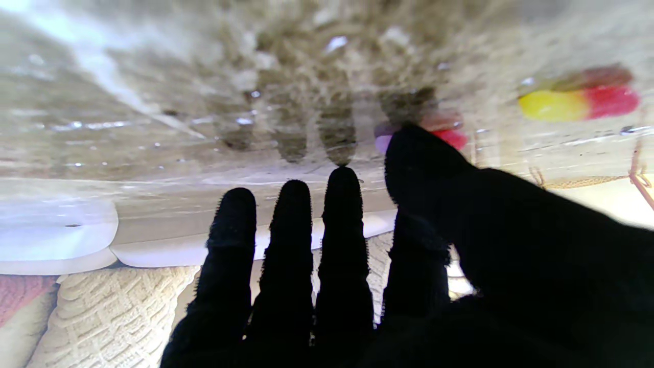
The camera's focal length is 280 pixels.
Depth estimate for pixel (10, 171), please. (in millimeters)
109 mm

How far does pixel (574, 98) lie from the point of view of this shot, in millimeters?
73 mm

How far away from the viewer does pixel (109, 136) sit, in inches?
3 in

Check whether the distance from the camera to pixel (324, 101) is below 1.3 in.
No

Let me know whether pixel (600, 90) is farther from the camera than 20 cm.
No

